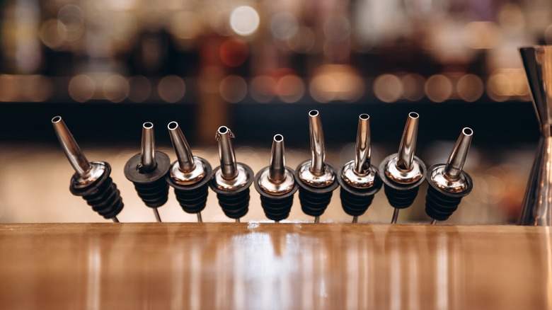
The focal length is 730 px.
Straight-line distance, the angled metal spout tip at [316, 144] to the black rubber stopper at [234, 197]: 6.8 cm.
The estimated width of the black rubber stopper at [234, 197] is 3.0 cm.
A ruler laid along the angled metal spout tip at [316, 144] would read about 4.4 cm.
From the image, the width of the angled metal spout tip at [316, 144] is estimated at 0.9 cm.
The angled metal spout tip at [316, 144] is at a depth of 49.4 cm.
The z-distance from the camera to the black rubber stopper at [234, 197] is 50.9 cm.
